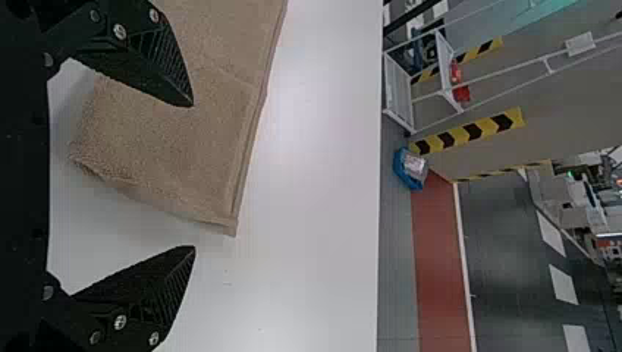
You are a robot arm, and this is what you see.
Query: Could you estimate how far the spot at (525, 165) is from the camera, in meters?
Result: 2.567 m.
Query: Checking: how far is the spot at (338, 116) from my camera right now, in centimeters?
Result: 55.3 cm.
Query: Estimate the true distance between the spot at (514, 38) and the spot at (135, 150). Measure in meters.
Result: 2.627 m.
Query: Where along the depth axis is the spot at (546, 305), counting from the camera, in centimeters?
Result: 456.0 cm.
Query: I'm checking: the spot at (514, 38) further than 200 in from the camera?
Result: No.
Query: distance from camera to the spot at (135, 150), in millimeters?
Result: 297 mm.
